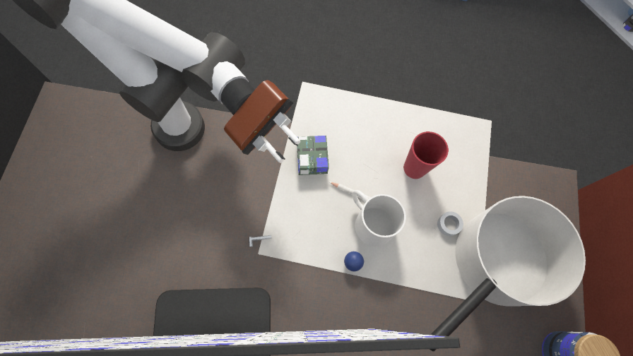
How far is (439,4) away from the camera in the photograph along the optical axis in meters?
2.036

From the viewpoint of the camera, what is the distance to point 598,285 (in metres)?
0.925

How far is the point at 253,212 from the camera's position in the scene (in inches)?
33.96

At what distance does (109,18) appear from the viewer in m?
0.616

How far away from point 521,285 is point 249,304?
1.801 feet

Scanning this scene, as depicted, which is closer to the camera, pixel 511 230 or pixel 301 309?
pixel 301 309

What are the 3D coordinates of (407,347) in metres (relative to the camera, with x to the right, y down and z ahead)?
(0.074, 0.137, 0.329)

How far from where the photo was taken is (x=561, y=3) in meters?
2.073

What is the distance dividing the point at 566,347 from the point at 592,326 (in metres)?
0.270

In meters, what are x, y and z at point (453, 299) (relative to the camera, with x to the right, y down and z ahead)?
(0.277, 0.246, 0.822)

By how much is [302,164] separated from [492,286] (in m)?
0.426

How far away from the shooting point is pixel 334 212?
2.852ft

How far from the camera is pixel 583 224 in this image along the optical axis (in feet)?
3.308

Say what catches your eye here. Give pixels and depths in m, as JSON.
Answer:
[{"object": "pot", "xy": [516, 258], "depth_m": 0.850}, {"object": "mug", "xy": [378, 218], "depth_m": 0.865}, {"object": "ball", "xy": [354, 261], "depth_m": 0.797}, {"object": "cup", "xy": [427, 152], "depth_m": 0.877}]

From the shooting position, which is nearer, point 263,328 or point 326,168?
point 263,328

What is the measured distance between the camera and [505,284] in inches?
32.71

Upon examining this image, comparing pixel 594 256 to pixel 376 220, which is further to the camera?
pixel 594 256

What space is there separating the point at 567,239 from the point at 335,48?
1.408 m
